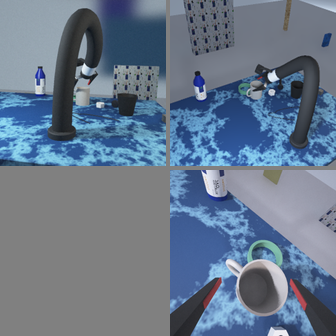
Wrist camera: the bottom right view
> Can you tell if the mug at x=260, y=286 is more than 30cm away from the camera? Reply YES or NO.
NO
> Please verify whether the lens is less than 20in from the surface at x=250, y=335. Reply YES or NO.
YES
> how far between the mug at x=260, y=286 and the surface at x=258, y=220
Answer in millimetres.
219mm
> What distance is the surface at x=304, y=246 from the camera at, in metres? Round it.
1.41m
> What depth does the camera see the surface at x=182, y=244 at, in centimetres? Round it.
22cm
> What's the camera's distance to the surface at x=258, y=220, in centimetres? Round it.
30cm
